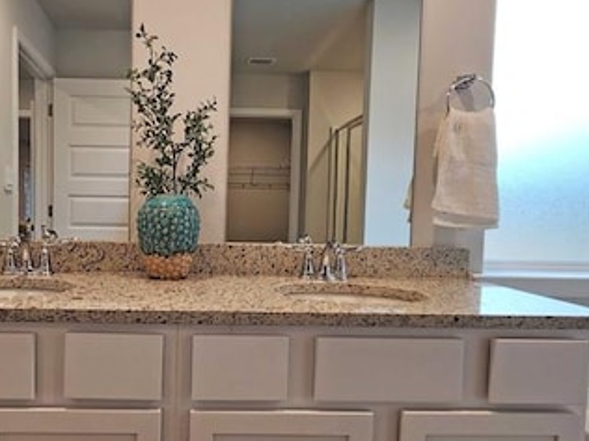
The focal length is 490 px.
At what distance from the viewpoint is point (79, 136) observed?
1.43 metres

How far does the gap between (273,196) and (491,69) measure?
2.63 feet

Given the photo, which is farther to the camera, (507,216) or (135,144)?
(507,216)

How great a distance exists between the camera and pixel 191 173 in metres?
1.46

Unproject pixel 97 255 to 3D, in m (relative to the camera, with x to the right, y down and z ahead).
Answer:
(-0.61, 0.11, 1.43)

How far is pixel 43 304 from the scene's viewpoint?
0.97 m

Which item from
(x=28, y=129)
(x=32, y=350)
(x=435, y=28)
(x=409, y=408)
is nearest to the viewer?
(x=32, y=350)

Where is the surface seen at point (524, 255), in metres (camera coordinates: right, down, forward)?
(0.79, 0.12, 1.97)

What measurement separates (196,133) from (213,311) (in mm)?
640

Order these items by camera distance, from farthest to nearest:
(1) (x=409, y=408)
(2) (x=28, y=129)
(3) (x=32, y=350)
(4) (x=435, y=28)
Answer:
(4) (x=435, y=28) → (2) (x=28, y=129) → (1) (x=409, y=408) → (3) (x=32, y=350)

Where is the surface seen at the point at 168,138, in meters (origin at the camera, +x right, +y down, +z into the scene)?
(-0.38, -0.25, 1.44)

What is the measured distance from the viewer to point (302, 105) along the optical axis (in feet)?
5.15

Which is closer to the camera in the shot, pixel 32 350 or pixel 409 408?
pixel 32 350

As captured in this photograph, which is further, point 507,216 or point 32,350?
point 507,216

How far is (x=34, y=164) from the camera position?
4.65ft

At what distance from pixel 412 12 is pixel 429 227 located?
69cm

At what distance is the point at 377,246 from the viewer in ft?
5.41

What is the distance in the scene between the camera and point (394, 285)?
1539 millimetres

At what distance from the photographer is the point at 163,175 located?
4.69 feet

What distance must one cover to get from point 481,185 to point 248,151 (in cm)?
69

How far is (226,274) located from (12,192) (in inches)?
28.7

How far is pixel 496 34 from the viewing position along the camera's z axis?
1.86 metres

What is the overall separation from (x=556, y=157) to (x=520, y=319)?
0.98 metres
